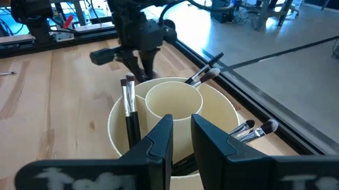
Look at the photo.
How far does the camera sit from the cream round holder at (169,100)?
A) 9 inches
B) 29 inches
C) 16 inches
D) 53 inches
A
